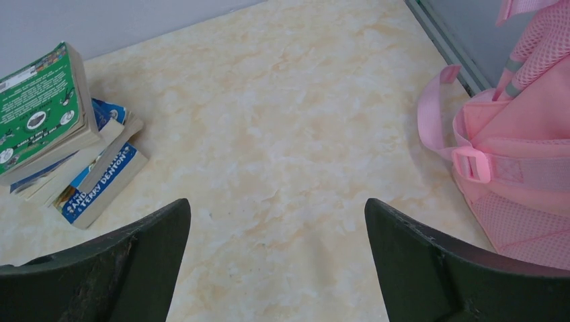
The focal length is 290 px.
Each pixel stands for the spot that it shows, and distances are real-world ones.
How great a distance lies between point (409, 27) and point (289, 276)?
1.371ft

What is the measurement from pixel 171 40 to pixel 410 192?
0.507 metres

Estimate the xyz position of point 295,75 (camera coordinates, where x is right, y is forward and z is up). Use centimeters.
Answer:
(1.6, 46.2, 13.9)

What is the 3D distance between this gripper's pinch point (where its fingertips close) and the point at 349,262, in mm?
212

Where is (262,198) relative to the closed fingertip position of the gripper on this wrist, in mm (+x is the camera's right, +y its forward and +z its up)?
(-26, 230, -26)

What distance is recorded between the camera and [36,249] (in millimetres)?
409

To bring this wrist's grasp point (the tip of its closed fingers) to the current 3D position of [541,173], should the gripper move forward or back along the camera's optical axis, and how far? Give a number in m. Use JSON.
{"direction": "forward", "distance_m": 0.065}

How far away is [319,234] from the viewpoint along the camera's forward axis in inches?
13.58

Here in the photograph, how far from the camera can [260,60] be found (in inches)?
19.35

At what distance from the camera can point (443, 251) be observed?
8.0 cm

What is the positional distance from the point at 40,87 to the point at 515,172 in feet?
1.912

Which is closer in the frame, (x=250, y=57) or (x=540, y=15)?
(x=540, y=15)

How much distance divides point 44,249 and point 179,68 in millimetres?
348

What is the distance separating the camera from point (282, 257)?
341 millimetres

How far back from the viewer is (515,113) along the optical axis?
236 mm

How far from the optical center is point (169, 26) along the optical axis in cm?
56.6

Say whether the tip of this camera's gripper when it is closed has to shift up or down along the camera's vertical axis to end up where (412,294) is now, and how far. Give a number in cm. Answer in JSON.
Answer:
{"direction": "down", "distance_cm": 2.3}

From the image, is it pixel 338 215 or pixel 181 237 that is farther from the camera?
pixel 338 215

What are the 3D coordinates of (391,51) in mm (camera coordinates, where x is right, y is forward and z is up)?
(164, 447, 172)

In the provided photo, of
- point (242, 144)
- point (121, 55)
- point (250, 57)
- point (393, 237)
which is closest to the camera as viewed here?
point (393, 237)

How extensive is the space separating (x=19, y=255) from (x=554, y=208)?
61.9cm

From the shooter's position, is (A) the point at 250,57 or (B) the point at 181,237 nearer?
(B) the point at 181,237

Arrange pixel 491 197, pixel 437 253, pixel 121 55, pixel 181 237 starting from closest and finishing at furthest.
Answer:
1. pixel 437 253
2. pixel 181 237
3. pixel 491 197
4. pixel 121 55

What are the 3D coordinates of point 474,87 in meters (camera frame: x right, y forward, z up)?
(0.267, 0.406, 0.107)

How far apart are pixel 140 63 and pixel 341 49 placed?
37.2 centimetres

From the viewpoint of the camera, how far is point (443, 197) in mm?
337

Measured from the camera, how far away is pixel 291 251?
342 millimetres
